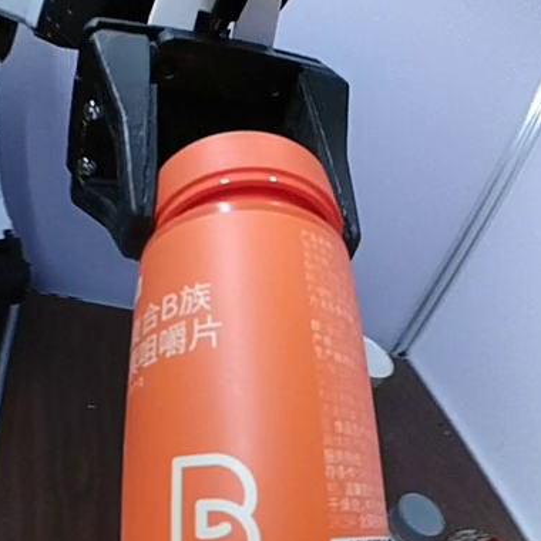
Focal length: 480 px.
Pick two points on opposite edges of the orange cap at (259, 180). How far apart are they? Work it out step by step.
True size ≈ 4.1 cm
Endpoints: (160, 175), (329, 184)
Size in pixels = sqrt((329 - 160)^2 + (184 - 175)^2) = 169 px
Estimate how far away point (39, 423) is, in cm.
45.8
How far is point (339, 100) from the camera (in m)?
0.160
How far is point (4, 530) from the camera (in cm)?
34.7
